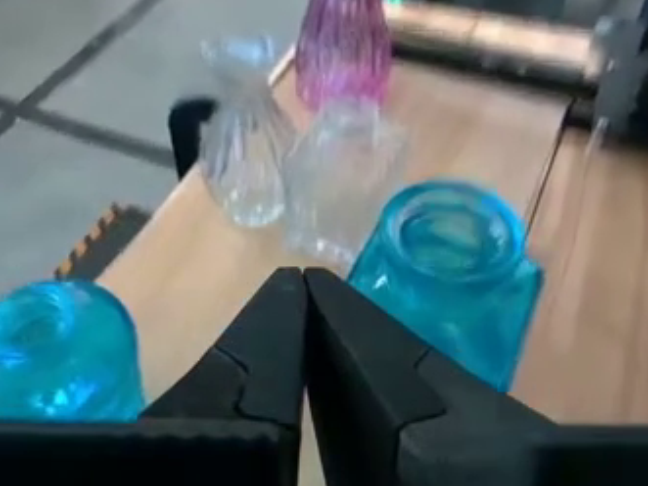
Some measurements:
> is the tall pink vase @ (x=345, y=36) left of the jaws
no
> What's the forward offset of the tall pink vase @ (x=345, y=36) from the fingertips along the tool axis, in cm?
approx. 33.2 centimeters
